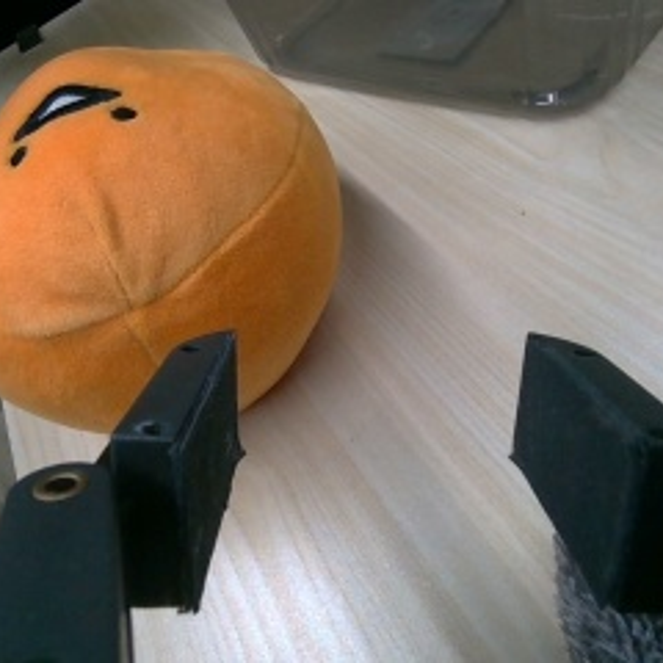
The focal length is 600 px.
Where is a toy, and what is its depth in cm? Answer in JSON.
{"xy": [136, 219], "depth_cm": 13.7}
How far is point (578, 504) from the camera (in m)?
0.08
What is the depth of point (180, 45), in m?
0.39
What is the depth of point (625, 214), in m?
0.20
